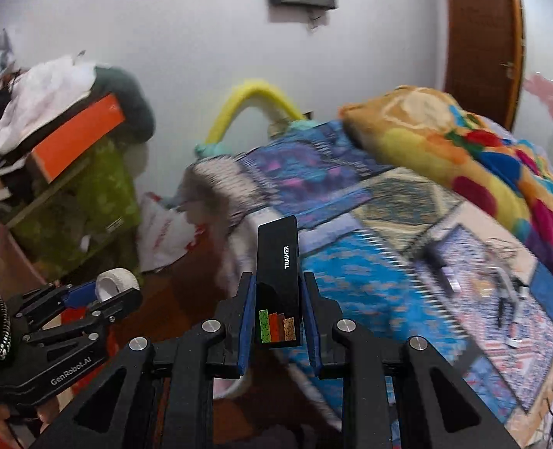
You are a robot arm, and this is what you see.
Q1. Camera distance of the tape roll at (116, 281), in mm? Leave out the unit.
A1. 163

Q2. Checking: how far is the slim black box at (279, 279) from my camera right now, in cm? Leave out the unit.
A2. 12.0

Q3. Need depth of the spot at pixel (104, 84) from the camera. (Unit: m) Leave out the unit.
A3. 0.463

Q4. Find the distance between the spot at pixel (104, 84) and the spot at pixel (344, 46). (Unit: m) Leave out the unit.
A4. 1.387

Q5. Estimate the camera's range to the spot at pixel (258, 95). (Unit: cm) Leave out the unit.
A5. 107.9

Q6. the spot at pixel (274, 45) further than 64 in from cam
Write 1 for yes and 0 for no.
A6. 0

